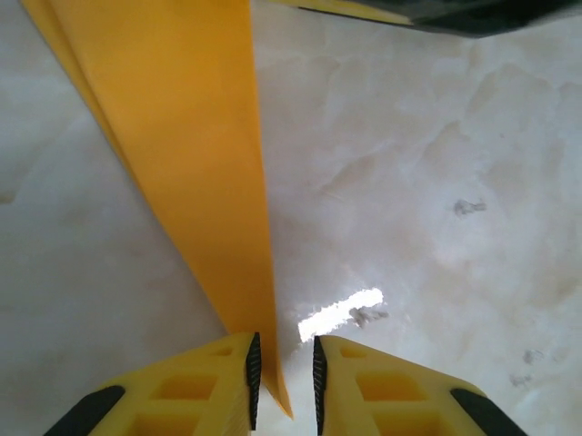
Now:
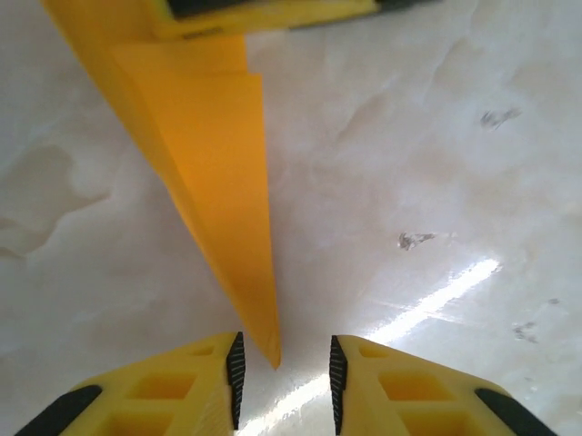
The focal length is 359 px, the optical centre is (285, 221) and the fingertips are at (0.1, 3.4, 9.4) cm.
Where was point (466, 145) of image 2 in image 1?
[435, 229]
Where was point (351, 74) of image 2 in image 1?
[347, 127]
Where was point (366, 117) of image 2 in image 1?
[352, 176]
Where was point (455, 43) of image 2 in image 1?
[449, 123]
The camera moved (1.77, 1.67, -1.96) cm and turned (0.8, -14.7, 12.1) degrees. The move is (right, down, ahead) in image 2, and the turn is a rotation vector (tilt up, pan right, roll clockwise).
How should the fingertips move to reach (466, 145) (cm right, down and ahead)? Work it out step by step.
Same point in image 1: (435, 229)
Lens distortion: small
With the camera's turn undone = (435, 229) rotated by (-0.8, 14.7, -12.1) degrees = (557, 188)
Shift in x = 557 - 466 = 91 px
Pixels from centre = 557 - 285 = 272 px
Depth = (focal length * move right - pixels from centre * move ahead) / shift = (359 * 1.77 - 272 * (-1.96)) / 91 = (635.43 - (-533.12)) / 91 = 1168.55 / 91 = 12.8 cm
Right of the camera = (x - centre x) * depth / focal length = (466 - 285) * 12.8 / 359 = 6.5 cm
Down from the camera = (y - centre y) * depth / focal length = (145 - 221) * 12.8 / 359 = -2.7 cm
From the fingertips = (right, down, depth) - fingertips = (6.5, -2.7, 12.8) - (0.1, 3.4, 9.4) = (6.4, -6.1, 3.4) cm
Between the fingers? no
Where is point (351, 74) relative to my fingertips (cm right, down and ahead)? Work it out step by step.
Same point in image 1: (347, 127)
Lens distortion: small
With the camera's turn undone = (347, 127) rotated by (-0.8, 14.7, -12.1) degrees = (424, 104)
Shift in x = 424 - 351 = 73 px
Pixels from centre = 424 - 285 = 139 px
Depth = (focal length * move right - pixels from centre * move ahead) / shift = (359 * 1.77 - 139 * (-1.96)) / 73 = (635.43 - (-272.44)) / 73 = 907.87 / 73 = 12.4 cm
Right of the camera = (x - centre x) * depth / focal length = (351 - 285) * 12.4 / 359 = 2.3 cm
Down from the camera = (y - centre y) * depth / focal length = (74 - 221) * 12.4 / 359 = -5.1 cm
From the fingertips = (right, down, depth) - fingertips = (2.3, -5.1, 12.4) - (0.1, 3.4, 9.4) = (2.2, -8.5, 3.0) cm
Between the fingers? no
